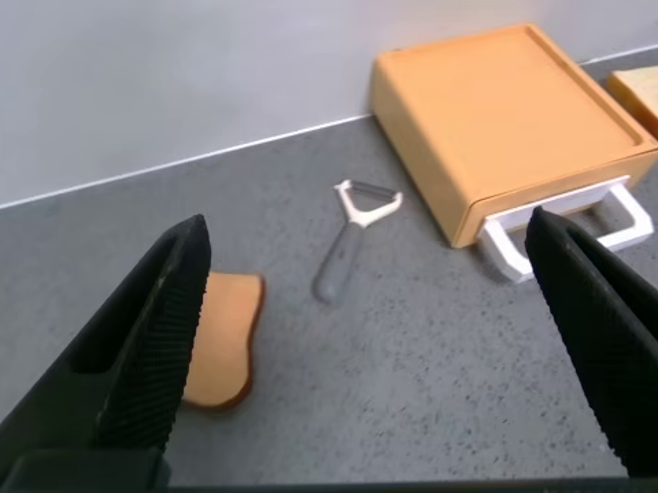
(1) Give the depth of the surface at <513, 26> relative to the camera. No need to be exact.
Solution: ~49cm
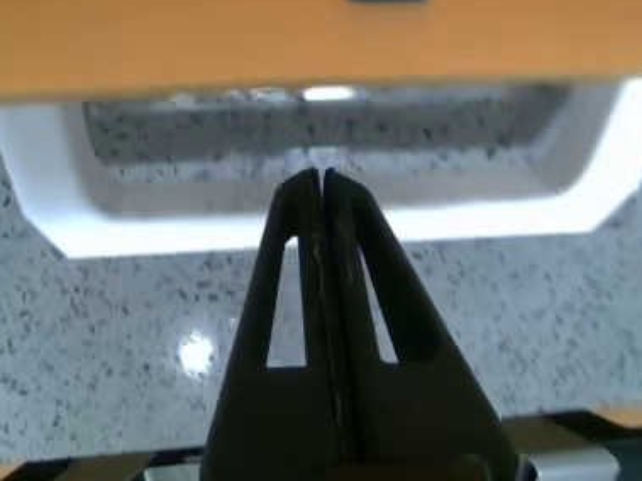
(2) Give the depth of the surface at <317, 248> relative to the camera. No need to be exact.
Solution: ~10cm
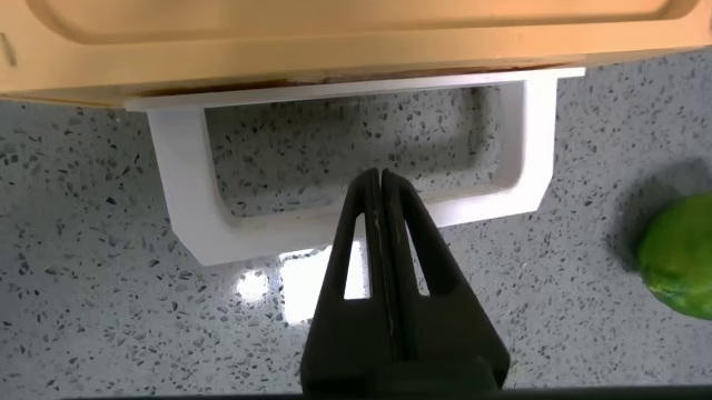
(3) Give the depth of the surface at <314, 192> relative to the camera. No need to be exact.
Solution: ~17cm
